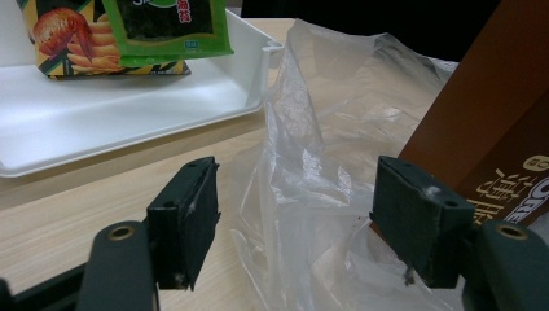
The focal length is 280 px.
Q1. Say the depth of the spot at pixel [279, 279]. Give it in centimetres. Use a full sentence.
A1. The estimated depth of the spot at pixel [279, 279] from the camera is 12.1cm.

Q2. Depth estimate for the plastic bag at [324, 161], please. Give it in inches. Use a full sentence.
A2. The camera sees the plastic bag at [324, 161] at a depth of 6.4in.

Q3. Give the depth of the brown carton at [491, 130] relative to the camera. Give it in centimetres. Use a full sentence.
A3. From the lens, the brown carton at [491, 130] is about 11.7cm away.

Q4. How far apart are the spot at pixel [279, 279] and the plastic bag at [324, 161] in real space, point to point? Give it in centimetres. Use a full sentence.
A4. distance from the spot at pixel [279, 279] to the plastic bag at [324, 161] is roughly 7.0cm

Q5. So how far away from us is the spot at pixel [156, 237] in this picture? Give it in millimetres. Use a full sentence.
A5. In this image, the depth of the spot at pixel [156, 237] is roughly 68mm.

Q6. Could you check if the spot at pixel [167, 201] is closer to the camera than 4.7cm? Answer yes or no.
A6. No

